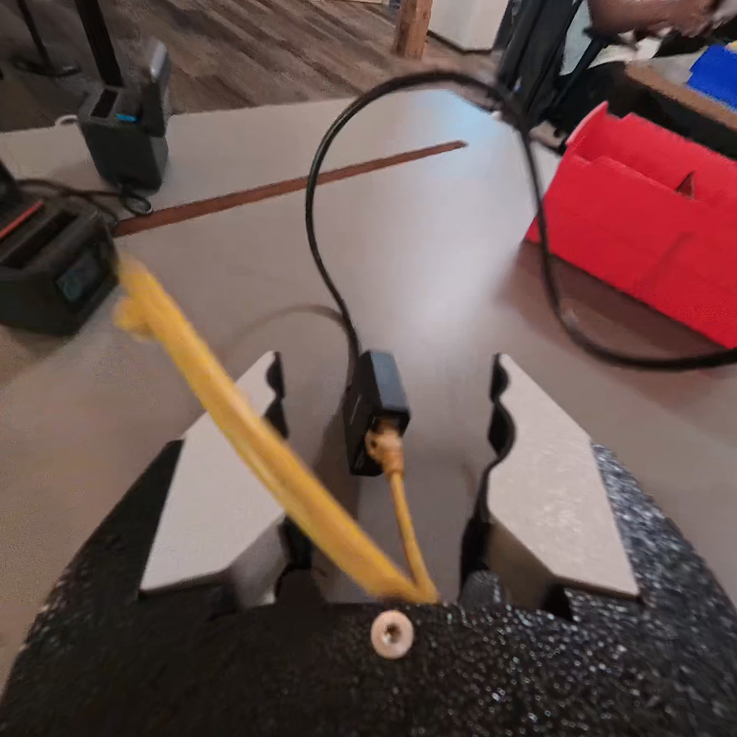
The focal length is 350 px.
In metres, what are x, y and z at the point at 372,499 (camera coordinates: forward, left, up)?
(0.210, -0.004, -0.080)

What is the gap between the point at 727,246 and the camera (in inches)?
12.35

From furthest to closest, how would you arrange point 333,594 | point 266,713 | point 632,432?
point 632,432 → point 333,594 → point 266,713

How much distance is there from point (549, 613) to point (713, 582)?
0.027 metres

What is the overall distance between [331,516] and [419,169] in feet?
1.675

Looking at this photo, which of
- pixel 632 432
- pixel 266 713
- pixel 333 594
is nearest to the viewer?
pixel 266 713

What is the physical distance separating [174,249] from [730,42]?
303.5 centimetres

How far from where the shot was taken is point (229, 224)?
339 millimetres

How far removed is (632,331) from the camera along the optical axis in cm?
36.0

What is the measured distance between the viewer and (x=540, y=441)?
0.085 metres

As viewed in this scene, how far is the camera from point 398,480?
0.159 meters

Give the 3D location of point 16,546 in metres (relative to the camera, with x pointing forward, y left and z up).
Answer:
(0.170, 0.162, -0.083)

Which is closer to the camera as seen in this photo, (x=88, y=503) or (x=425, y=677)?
(x=425, y=677)

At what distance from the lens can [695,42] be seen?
68.32 inches

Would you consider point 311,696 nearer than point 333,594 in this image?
Yes

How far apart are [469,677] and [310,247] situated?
33.9 cm

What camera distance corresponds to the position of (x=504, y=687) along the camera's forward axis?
1.63 inches

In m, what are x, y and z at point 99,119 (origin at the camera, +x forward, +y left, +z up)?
(0.306, 0.210, 0.196)

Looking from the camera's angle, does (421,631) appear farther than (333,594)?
No

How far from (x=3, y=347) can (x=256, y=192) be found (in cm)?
24.6

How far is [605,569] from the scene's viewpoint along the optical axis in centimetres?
5.7

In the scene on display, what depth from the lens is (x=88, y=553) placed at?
0.211 ft

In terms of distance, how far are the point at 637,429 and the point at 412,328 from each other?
0.206 metres
